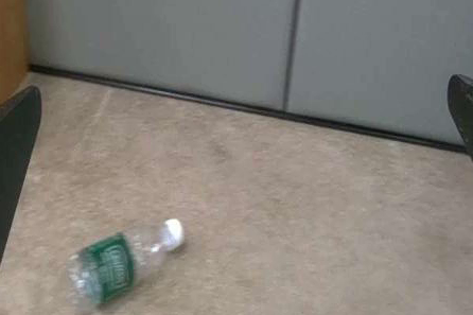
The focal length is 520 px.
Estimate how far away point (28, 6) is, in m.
1.05
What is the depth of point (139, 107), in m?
1.02
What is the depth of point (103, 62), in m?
1.07
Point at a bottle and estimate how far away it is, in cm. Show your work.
Location: (118, 262)
Endpoints: (73, 287), (183, 232)
Apparent size = sqrt((183 - 73)^2 + (287 - 232)^2) = 123 px
Actual size: about 16.8 cm
Depth = focal length * actual size / apparent size = 520 * 16.8 / 123 = 71.0 cm
